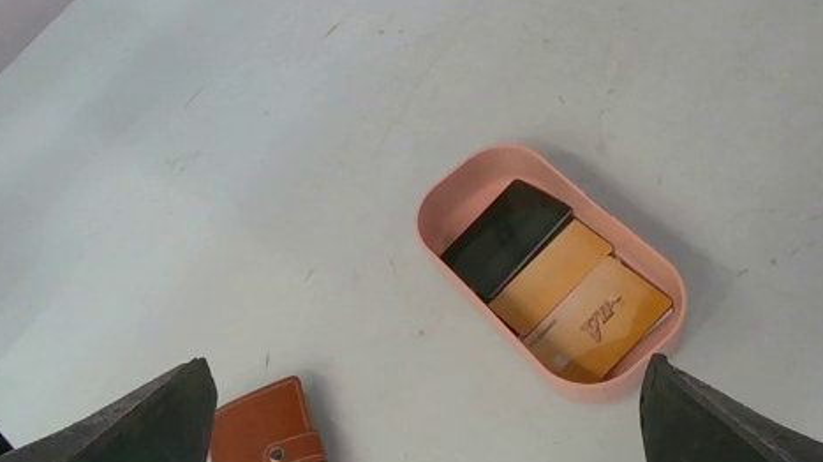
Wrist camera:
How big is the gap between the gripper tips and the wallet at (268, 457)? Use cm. 35.9
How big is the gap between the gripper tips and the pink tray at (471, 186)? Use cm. 40.5
